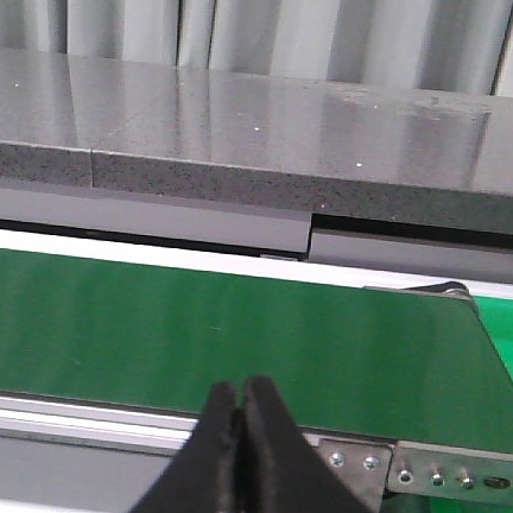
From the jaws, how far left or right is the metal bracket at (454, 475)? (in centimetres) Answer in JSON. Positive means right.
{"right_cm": 9.9}
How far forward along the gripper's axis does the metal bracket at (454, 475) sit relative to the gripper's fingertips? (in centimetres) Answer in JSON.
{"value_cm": 12.4}
